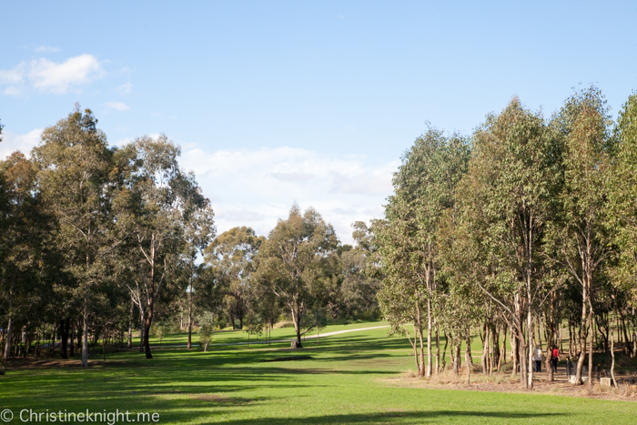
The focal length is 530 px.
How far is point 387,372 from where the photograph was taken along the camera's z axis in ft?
130

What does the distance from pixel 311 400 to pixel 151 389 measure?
8289 mm

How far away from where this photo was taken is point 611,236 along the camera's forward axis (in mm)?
26406

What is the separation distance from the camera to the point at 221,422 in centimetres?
1562

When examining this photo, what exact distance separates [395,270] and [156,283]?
39.1 metres

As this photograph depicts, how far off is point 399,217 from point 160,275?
35.7 m

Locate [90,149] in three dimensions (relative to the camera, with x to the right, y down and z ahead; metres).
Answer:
(-21.37, -5.89, 49.25)

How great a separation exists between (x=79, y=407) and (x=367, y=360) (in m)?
35.4

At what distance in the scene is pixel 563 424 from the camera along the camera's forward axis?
54.1 ft

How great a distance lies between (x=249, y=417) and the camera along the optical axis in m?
16.8

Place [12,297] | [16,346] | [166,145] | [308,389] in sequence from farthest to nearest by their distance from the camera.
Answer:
[166,145]
[16,346]
[12,297]
[308,389]

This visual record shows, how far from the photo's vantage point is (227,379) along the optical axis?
31.2 metres

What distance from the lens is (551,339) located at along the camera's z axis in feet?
115

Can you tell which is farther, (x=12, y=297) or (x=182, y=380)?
(x=12, y=297)

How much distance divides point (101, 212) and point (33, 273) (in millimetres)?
11339

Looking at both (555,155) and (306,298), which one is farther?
(306,298)

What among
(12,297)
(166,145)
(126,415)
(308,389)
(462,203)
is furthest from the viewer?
(166,145)

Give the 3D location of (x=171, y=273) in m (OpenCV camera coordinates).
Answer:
(-17.68, 7.33, 63.19)

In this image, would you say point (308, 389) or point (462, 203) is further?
point (462, 203)

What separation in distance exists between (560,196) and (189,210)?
162 ft

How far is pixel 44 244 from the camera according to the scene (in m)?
43.2

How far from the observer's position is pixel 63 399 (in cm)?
2027

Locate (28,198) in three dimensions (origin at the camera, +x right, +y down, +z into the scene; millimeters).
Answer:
(-22605, -1065, 40969)
